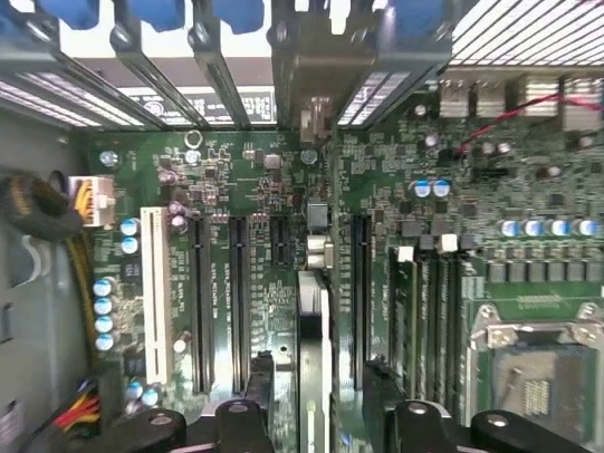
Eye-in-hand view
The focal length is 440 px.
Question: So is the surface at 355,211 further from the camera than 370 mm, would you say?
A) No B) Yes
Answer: A

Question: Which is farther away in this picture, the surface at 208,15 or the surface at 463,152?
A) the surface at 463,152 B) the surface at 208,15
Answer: A

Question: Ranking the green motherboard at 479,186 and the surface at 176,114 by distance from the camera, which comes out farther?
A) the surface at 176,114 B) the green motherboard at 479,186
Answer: B

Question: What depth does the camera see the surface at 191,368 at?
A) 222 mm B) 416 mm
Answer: A

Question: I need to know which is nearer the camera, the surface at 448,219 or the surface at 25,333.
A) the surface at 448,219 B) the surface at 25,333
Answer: B

